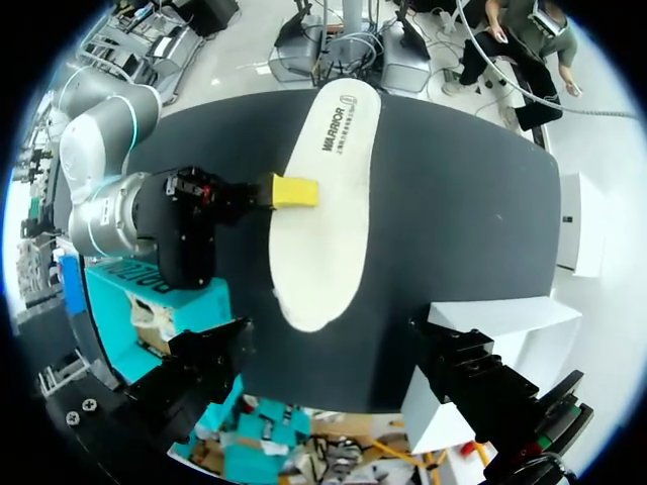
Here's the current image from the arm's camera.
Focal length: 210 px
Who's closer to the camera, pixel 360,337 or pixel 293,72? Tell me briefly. It looks like pixel 360,337 is nearer.
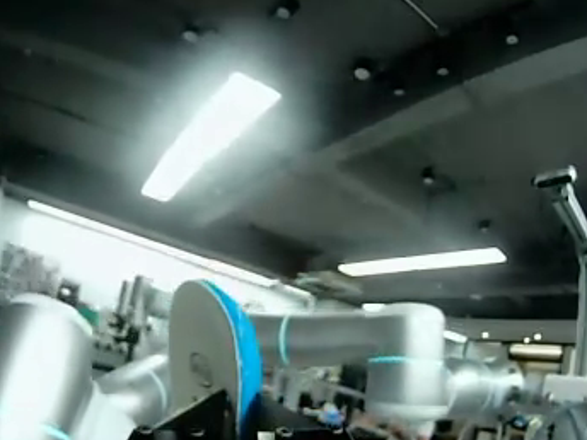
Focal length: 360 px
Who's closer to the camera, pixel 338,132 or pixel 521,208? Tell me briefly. It looks like pixel 338,132 is nearer.
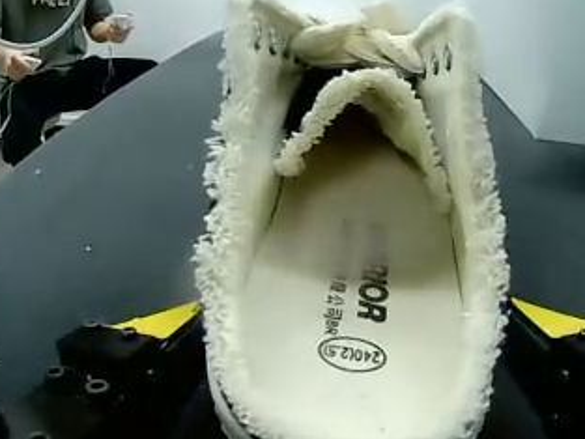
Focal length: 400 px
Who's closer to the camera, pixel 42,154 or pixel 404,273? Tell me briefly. It looks like pixel 404,273 is nearer.
